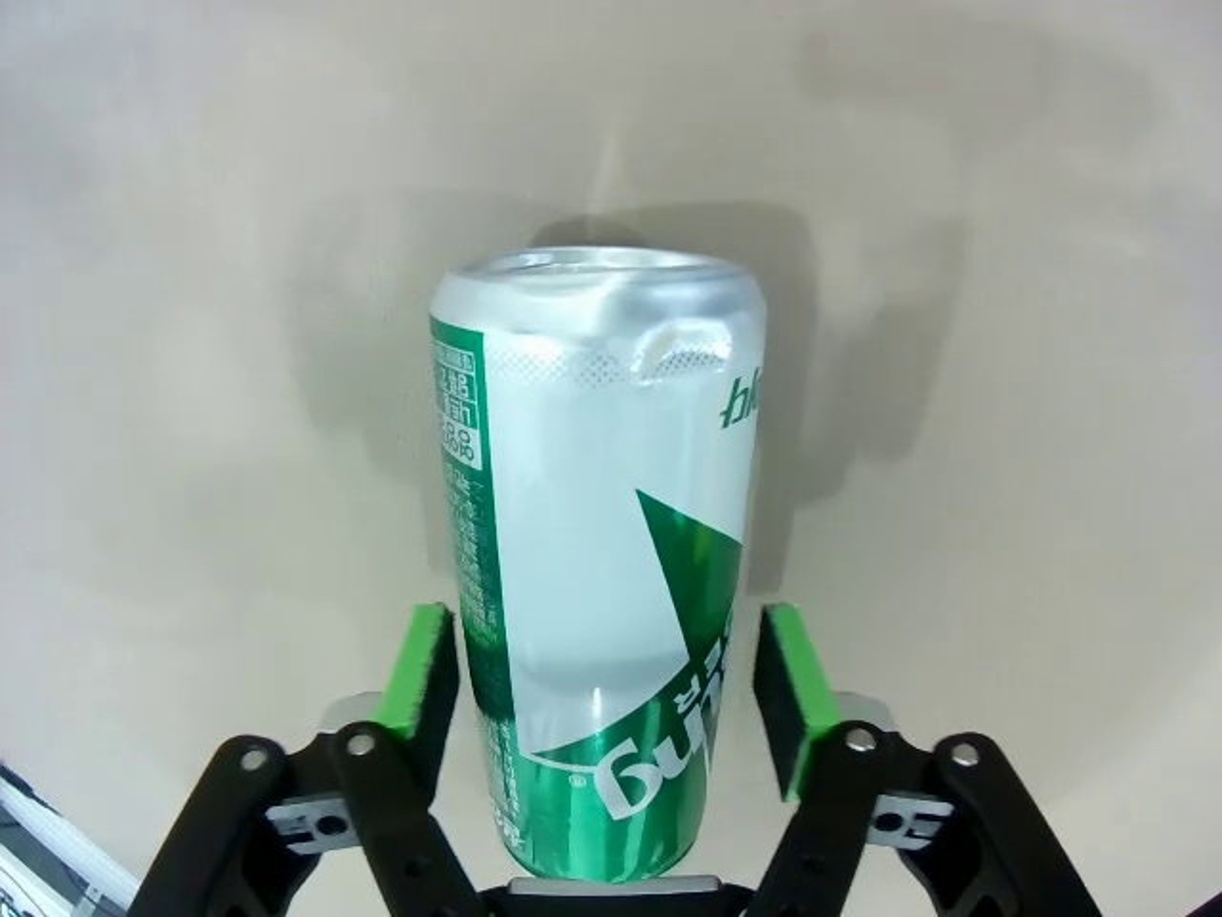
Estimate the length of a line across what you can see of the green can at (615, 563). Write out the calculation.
True size: about 4.6 cm
Edges: (457, 563), (739, 563)
Size in pixels = 739 - 457 = 282 px
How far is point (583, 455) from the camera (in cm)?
9.4
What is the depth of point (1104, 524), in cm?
15.1
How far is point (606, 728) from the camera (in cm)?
11.0
